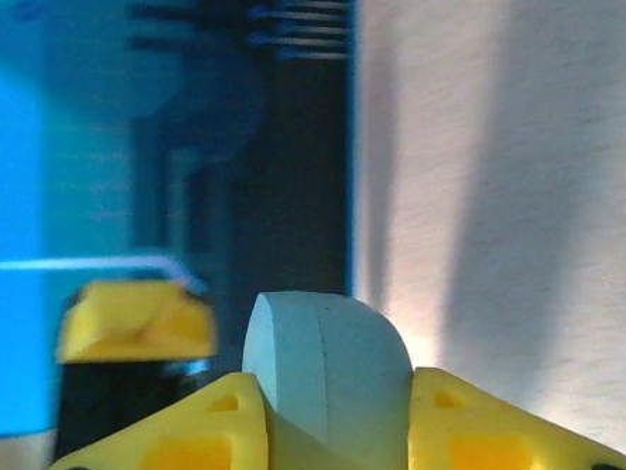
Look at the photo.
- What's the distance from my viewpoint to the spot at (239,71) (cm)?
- 76.4cm.
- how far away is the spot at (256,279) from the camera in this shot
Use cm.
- 78.7cm.
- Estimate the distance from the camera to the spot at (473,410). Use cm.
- 7.7cm.
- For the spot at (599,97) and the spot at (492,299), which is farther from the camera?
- The spot at (492,299).
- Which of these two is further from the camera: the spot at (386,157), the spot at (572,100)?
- The spot at (386,157).
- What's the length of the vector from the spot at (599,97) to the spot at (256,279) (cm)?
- 57.5cm.
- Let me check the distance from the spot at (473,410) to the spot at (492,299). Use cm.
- 32.6cm.
